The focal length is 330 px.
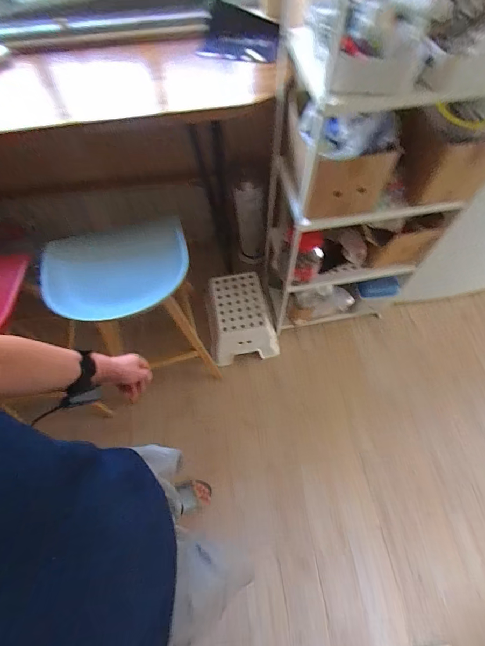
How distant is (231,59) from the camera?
3.693 feet

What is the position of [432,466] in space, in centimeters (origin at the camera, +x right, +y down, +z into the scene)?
(91.6, 69.3, 160.3)

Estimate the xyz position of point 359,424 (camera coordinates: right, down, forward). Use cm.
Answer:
(58.2, 50.2, 164.7)

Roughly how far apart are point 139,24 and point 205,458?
1853 millimetres

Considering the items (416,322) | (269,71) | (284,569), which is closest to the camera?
(269,71)

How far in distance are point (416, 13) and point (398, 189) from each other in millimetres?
395

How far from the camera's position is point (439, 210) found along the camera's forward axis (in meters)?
1.08

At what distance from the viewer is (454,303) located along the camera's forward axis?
6.113 feet

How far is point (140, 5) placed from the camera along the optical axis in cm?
118.4

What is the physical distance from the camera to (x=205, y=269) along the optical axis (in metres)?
2.09

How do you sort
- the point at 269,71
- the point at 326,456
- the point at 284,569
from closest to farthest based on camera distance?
1. the point at 269,71
2. the point at 284,569
3. the point at 326,456

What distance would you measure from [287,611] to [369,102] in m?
1.71

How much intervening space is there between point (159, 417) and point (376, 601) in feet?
3.90

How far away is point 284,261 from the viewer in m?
1.62

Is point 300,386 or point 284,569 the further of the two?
point 300,386

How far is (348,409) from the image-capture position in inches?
65.58

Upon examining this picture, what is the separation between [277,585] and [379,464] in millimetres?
680

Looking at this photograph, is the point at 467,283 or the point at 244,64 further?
the point at 467,283

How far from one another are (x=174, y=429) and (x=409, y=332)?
1.33 meters

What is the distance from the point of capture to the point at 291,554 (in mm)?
1415

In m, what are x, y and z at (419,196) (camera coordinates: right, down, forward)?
(0.524, -0.375, 0.986)

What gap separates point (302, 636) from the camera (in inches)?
49.12

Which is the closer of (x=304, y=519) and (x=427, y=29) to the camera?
(x=427, y=29)
